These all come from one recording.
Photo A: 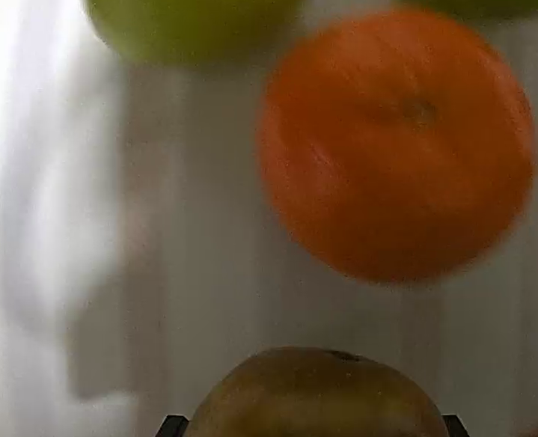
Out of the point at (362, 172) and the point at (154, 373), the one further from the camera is the point at (154, 373).
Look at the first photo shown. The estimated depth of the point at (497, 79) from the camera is 7 centimetres.
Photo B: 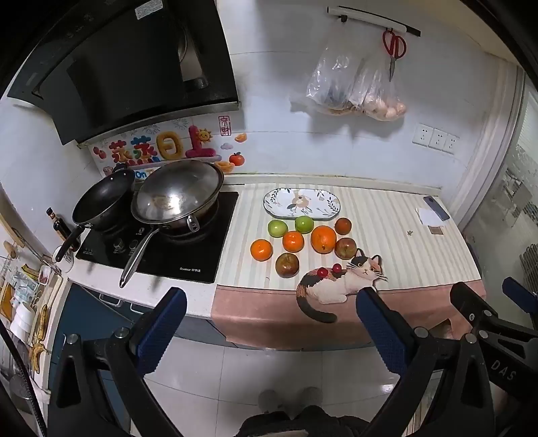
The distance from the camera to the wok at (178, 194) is 54 centimetres.
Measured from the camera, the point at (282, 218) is 71 centimetres away.
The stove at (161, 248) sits 63 centimetres from the camera.
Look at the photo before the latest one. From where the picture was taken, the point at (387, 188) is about 7 centimetres away.
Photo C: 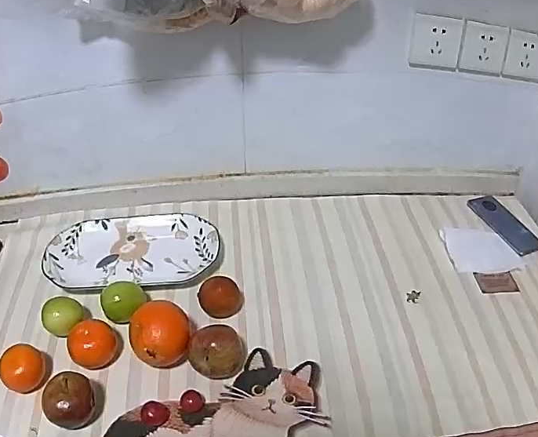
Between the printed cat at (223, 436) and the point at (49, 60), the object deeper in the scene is the point at (49, 60).
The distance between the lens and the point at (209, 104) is 76 centimetres.
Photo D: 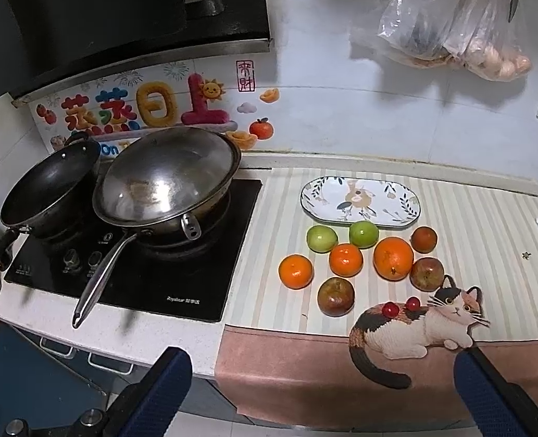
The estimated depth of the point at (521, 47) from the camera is 43 centimetres.
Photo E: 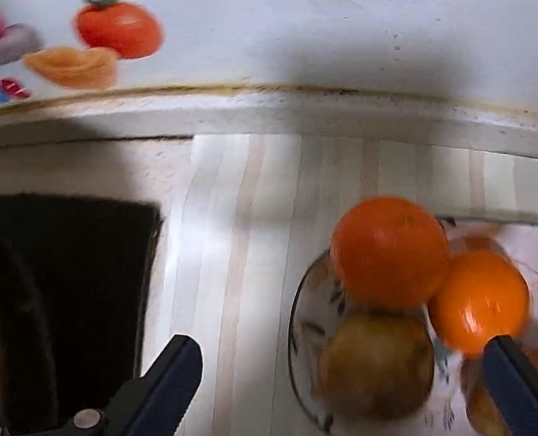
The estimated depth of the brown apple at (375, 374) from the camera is 17 centimetres.
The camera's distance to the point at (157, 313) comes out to 27 centimetres.
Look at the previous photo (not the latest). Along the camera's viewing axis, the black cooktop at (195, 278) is 62 centimetres out.
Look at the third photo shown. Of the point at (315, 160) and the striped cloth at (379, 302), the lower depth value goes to the striped cloth at (379, 302).
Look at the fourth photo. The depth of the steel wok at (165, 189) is 55 centimetres.
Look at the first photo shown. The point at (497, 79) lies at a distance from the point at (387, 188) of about 3 centimetres.
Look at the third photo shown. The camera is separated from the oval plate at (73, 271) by 70 centimetres.
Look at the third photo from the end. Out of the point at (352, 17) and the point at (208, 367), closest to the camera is the point at (208, 367).
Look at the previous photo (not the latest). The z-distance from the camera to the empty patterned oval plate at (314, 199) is 74 centimetres.
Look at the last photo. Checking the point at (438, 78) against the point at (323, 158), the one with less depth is the point at (438, 78).
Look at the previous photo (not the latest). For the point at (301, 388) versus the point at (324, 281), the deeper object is the point at (324, 281).
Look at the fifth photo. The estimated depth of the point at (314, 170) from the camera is 28 centimetres.
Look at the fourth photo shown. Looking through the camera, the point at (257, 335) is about 52 centimetres away.
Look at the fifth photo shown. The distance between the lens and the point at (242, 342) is 25 centimetres.
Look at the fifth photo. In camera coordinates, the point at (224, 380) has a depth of 25 centimetres.
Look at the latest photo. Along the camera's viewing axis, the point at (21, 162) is 34 centimetres out.
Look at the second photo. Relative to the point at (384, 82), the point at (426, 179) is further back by 31 centimetres.
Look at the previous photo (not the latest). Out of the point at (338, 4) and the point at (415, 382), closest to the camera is the point at (415, 382).
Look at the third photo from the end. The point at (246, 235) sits 78 centimetres from the camera.
